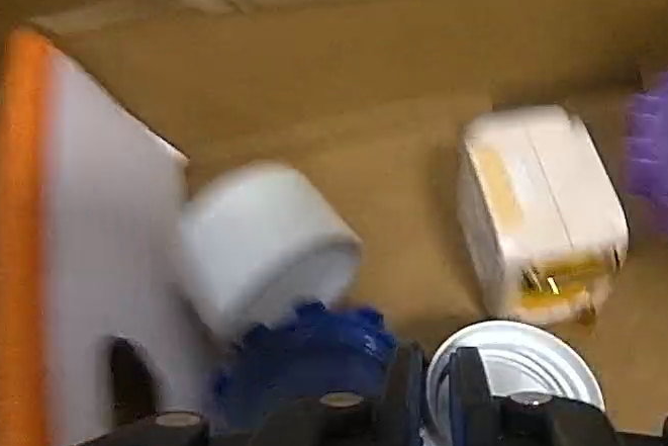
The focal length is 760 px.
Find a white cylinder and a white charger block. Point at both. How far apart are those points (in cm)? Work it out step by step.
White cylinder: pixel (270, 235), depth ≈ 17.4 cm
White charger block: pixel (543, 214), depth ≈ 18.4 cm
Difference across the image ≈ 6.5 cm
Depth difference = 18.4 - 17.4 = 1.0 cm
Total distance = sqrt(difference across the image^2 + depth difference^2) = sqrt(6.5^2 + 1.0^2) = 6.6 cm
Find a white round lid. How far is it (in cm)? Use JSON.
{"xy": [522, 366], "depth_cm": 16.2}
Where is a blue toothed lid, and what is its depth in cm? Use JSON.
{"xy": [300, 366], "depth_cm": 17.4}
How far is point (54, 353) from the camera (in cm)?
13.0
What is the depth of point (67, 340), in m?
0.136
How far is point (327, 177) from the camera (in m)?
0.237
